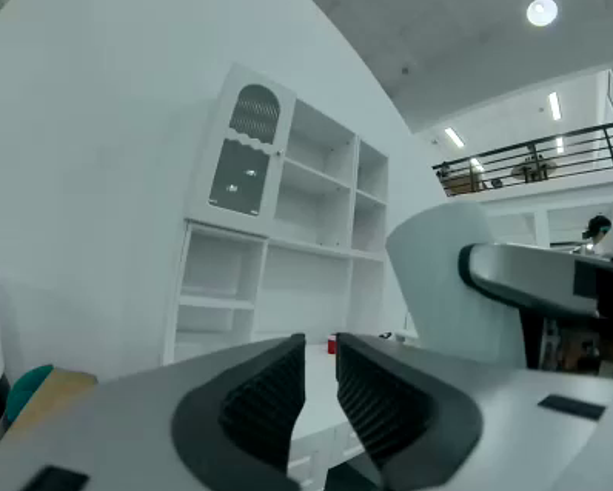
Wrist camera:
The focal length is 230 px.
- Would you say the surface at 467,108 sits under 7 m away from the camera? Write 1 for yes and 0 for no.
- 1
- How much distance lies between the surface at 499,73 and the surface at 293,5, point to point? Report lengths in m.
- 4.84 m.
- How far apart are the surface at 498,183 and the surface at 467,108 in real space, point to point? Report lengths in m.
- 1.77 m.
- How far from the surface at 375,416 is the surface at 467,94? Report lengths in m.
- 5.97 m.
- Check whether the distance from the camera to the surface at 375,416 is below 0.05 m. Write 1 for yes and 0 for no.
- 0
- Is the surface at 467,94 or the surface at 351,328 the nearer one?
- The surface at 351,328.
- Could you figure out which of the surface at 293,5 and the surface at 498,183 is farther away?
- The surface at 498,183.
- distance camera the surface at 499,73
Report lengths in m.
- 3.10 m.
